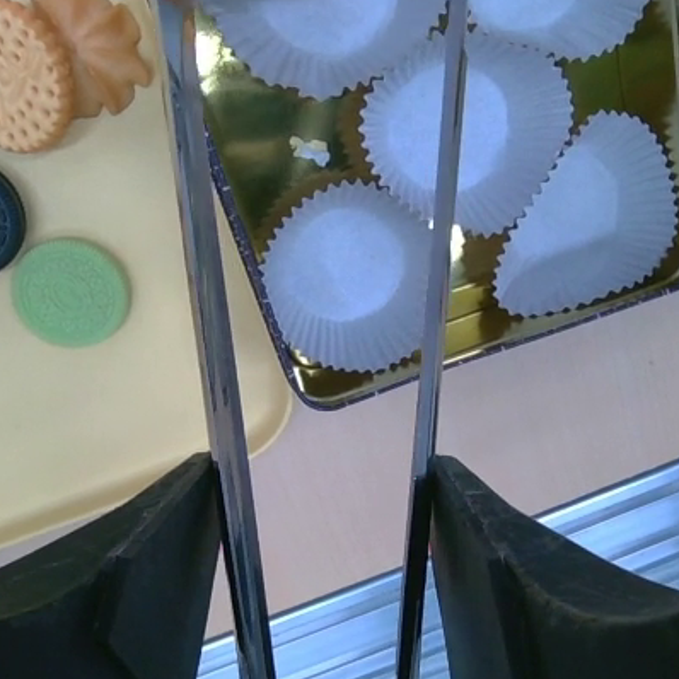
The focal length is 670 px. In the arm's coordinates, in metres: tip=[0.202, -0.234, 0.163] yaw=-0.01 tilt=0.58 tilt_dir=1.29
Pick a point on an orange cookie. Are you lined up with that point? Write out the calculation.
Orange cookie: at (2, 58)
Spot straight below the gripper: (285, 342)
Offset right in the picture: about -0.089 m
Offset up in the picture: about 0.097 m
Picture right, in the arm's axes = (cos(yaw), sin(yaw)) = (cos(-0.01), sin(-0.01)) = (1.000, -0.010)
Picture up, in the arm's axes = (-sin(yaw), cos(yaw)) = (0.010, 1.000)
Move = offset right * picture right + offset up * picture up = -0.089 * (1.000, -0.010) + 0.097 * (0.010, 1.000) = (-0.088, 0.098) m
Target = tip + move = (0.202, -0.234) + (-0.088, 0.098) = (0.114, -0.136) m
Length of the move = sqrt((-0.088)^2 + 0.098^2) = 0.132 m
Lined up (within 0.02 m)? 0.132 >= 0.02, so no
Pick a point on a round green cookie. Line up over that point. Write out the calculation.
Round green cookie: at (70, 290)
Spot straight below the gripper: (285, 342)
Offset right in the picture: about -0.081 m
Offset up in the picture: about 0.016 m
Picture right, in the arm's axes = (cos(yaw), sin(yaw)) = (cos(-0.01), sin(-0.01)) = (1.000, -0.010)
Picture up, in the arm's axes = (-sin(yaw), cos(yaw)) = (0.010, 1.000)
Move = offset right * picture right + offset up * picture up = -0.081 * (1.000, -0.010) + 0.016 * (0.010, 1.000) = (-0.081, 0.017) m
Target = tip + move = (0.202, -0.234) + (-0.081, 0.017) = (0.121, -0.217) m
Length of the move = sqrt((-0.081)^2 + 0.017^2) = 0.083 m
Lined up before the move (within 0.02 m)? 0.083 >= 0.02, so no
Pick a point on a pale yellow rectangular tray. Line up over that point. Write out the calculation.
Pale yellow rectangular tray: at (7, 435)
Spot straight below the gripper: (285, 342)
Offset right in the picture: about -0.119 m
Offset up in the picture: about -0.047 m
Picture right, in the arm's axes = (cos(yaw), sin(yaw)) = (cos(-0.01), sin(-0.01)) = (1.000, -0.010)
Picture up, in the arm's axes = (-sin(yaw), cos(yaw)) = (0.010, 1.000)
Move = offset right * picture right + offset up * picture up = -0.119 * (1.000, -0.010) + (-0.047) * (0.010, 1.000) = (-0.119, -0.046) m
Target = tip + move = (0.202, -0.234) + (-0.119, -0.046) = (0.083, -0.280) m
Length of the move = sqrt((-0.119)^2 + (-0.046)^2) = 0.128 m
Lined up before the move (within 0.02 m)? 0.128 >= 0.02, so no
